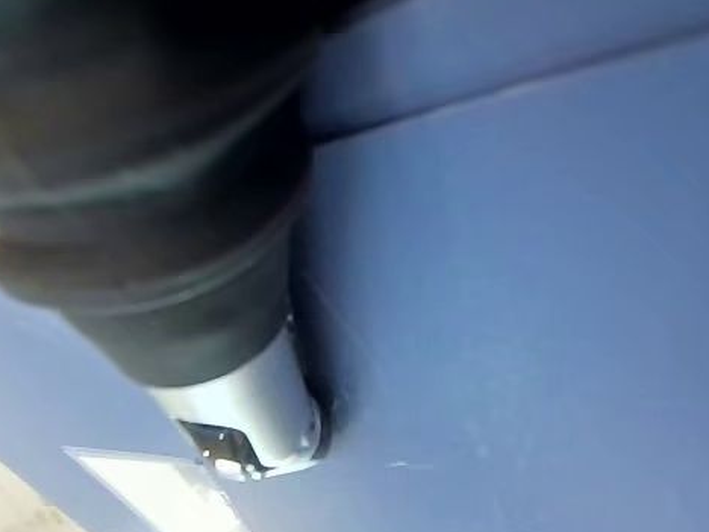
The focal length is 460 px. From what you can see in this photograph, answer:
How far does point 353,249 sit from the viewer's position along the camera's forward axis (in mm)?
76

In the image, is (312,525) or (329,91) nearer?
(329,91)

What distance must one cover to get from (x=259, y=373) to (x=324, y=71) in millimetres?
50

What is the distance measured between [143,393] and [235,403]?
53 mm

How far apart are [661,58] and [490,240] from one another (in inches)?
1.05

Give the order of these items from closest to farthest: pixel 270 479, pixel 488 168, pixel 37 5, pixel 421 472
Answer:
pixel 37 5
pixel 488 168
pixel 421 472
pixel 270 479

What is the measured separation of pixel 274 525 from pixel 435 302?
103mm

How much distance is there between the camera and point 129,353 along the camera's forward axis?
72mm

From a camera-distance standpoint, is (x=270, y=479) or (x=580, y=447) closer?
(x=580, y=447)

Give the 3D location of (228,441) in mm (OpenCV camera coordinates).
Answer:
(-25, 35, 88)

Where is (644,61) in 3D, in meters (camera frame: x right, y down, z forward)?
(0.031, -0.022, 0.054)

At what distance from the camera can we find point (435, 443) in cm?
9.1

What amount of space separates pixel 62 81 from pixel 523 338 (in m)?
0.07

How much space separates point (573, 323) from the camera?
0.225ft

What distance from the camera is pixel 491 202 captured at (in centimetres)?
6.4

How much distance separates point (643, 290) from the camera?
0.06m

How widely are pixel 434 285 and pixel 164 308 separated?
4.1cm

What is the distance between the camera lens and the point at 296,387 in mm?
88

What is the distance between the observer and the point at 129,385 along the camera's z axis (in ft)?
0.40

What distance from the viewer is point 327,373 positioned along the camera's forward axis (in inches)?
3.68

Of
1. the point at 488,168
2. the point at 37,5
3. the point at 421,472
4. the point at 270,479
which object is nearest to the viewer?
the point at 37,5

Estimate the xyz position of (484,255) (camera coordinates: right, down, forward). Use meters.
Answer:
(0.019, -0.001, 0.068)
